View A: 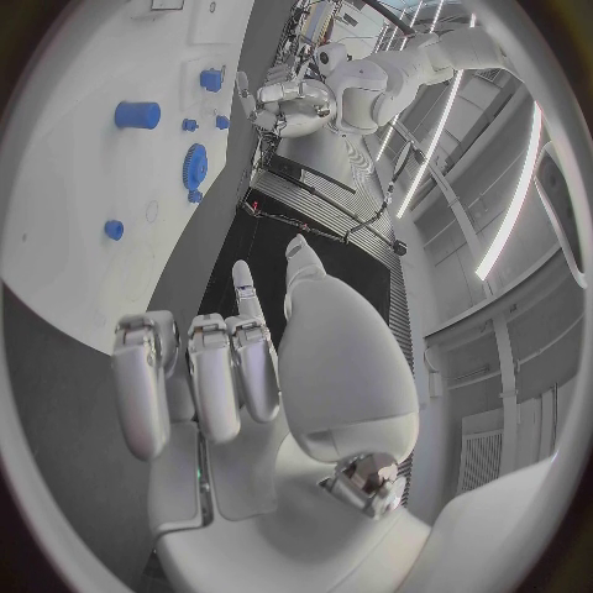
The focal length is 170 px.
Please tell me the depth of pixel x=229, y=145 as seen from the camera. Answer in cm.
33.0 cm
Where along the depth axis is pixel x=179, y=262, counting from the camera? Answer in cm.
28.4 cm
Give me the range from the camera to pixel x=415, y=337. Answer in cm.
159.5 cm
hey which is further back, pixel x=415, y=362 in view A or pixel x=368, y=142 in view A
pixel x=368, y=142 in view A
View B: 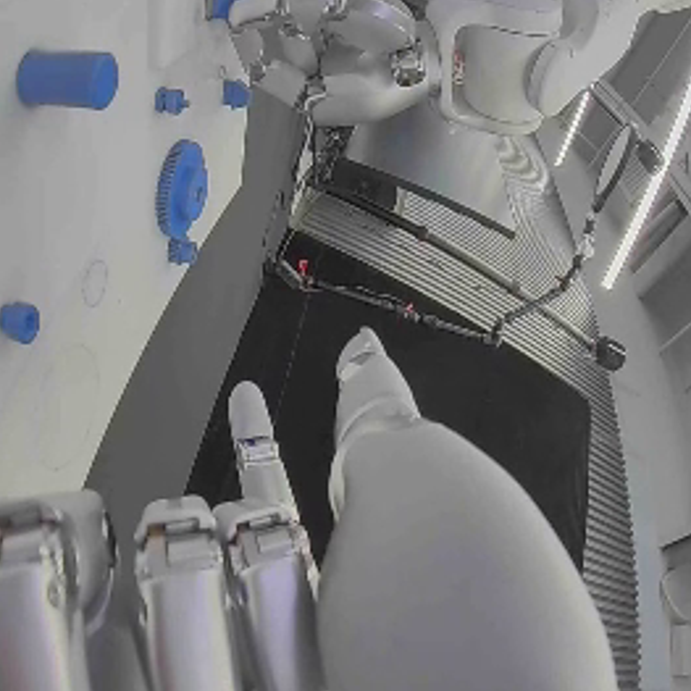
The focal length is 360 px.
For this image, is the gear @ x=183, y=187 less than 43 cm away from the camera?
yes
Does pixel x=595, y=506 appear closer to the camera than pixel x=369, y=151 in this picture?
no
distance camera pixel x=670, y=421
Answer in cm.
189.3 cm
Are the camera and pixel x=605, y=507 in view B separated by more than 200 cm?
no
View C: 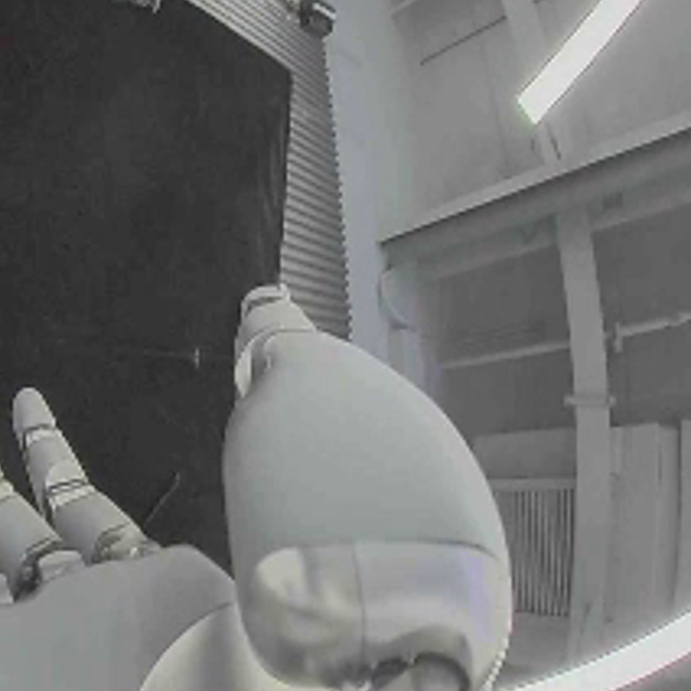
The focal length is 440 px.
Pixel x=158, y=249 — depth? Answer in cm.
102.7 cm
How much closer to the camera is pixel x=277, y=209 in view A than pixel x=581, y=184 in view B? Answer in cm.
234.5 cm
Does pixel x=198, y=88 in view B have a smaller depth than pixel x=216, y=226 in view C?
yes
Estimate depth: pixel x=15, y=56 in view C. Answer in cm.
66.2 cm
